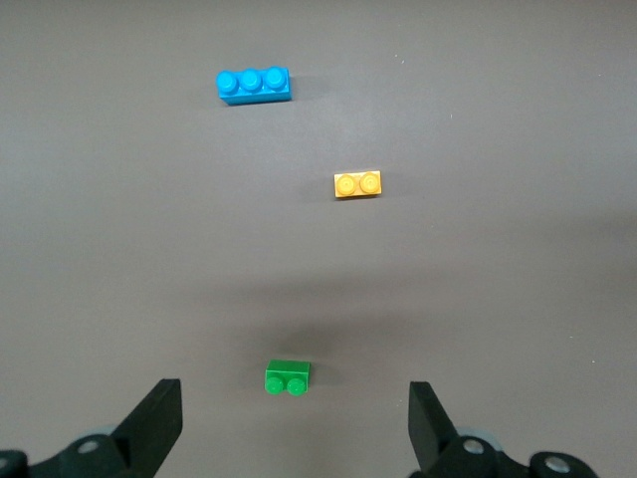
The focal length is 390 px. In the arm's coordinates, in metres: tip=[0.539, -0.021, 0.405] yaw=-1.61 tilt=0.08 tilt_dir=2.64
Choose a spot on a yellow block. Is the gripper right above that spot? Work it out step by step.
Yellow block: pixel (350, 184)
Where the gripper would land: (324, 241)
Offset right in the image ≈ 0.038 m
Offset up in the image ≈ 0.084 m
Image right, in the arm's axes = (cos(yaw), sin(yaw)) = (cos(-1.61), sin(-1.61)) = (-0.039, -0.999)
Image up, in the arm's axes = (-sin(yaw), cos(yaw)) = (0.999, -0.039)
Move = offset right * image right + offset up * image up = 0.038 * (-0.039, -0.999) + 0.084 * (0.999, -0.039) = (0.082, -0.041) m
Target = tip + move = (0.539, -0.021) + (0.082, -0.041) = (0.621, -0.062) m
Distance to move = sqrt(0.082^2 + (-0.041)^2) = 0.092 m
Lined up (within 0.02 m)? 0.092 >= 0.02, so no
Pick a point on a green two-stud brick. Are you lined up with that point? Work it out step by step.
Green two-stud brick: pixel (289, 375)
Where the gripper would land: (324, 241)
Offset right in the image ≈ -0.054 m
Offset up in the image ≈ -0.194 m
Image right, in the arm's axes = (cos(yaw), sin(yaw)) = (cos(-1.61), sin(-1.61)) = (-0.039, -0.999)
Image up, in the arm's axes = (-sin(yaw), cos(yaw)) = (0.999, -0.039)
Move = offset right * image right + offset up * image up = -0.054 * (-0.039, -0.999) + (-0.194) * (0.999, -0.039) = (-0.192, 0.062) m
Target = tip + move = (0.539, -0.021) + (-0.192, 0.062) = (0.347, 0.041) m
Distance to move = sqrt((-0.192)^2 + 0.062^2) = 0.202 m
Lined up (within 0.02 m)? 0.202 >= 0.02, so no
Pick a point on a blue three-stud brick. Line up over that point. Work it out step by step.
Blue three-stud brick: pixel (253, 85)
Where the gripper would land: (324, 241)
Offset right in the image ≈ -0.087 m
Offset up in the image ≈ 0.215 m
Image right, in the arm's axes = (cos(yaw), sin(yaw)) = (cos(-1.61), sin(-1.61)) = (-0.039, -0.999)
Image up, in the arm's axes = (-sin(yaw), cos(yaw)) = (0.999, -0.039)
Move = offset right * image right + offset up * image up = -0.087 * (-0.039, -0.999) + 0.215 * (0.999, -0.039) = (0.218, 0.079) m
Target = tip + move = (0.539, -0.021) + (0.218, 0.079) = (0.757, 0.058) m
Distance to move = sqrt(0.218^2 + 0.079^2) = 0.232 m
Lined up before moving (within 0.02 m)? 0.232 >= 0.02, so no
